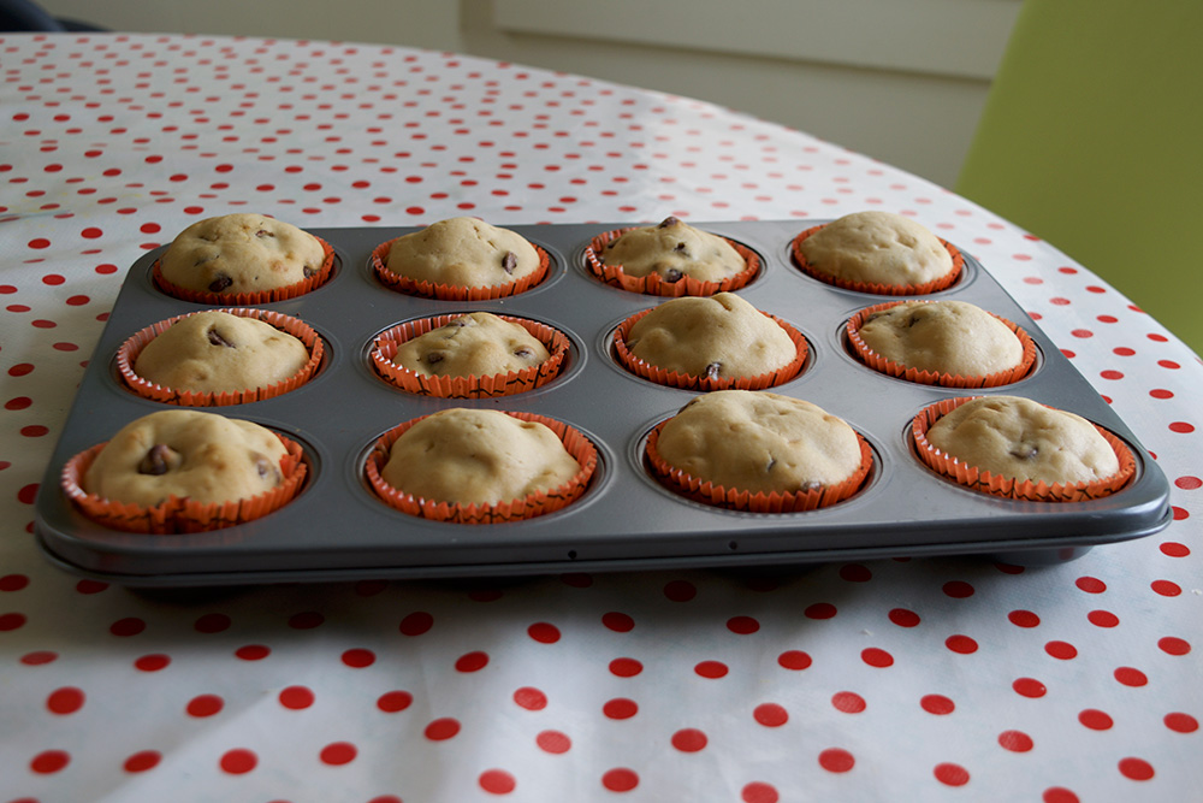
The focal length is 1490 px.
Question: Please tell me whether the orange cupcake liner seen at [181, 507] or the chocolate chip muffin seen at [241, 255] is farther from the camera.
Answer: the chocolate chip muffin

Question: Looking at this photo, is the spot at [196, 252] or the muffin seen at [185, 472] farther from where the picture was taken?
Answer: the spot at [196, 252]

Question: Given 20 centimetres, is the spot at [160, 643] nearer the camera than that? Reply YES or NO.
Answer: NO

Question: does the spot at [72, 297] exceed 40 centimetres in distance from the camera
Reply YES or NO.
Answer: YES

Question: Say the depth of the spot at [1085, 294].
Answer: 67.7 centimetres

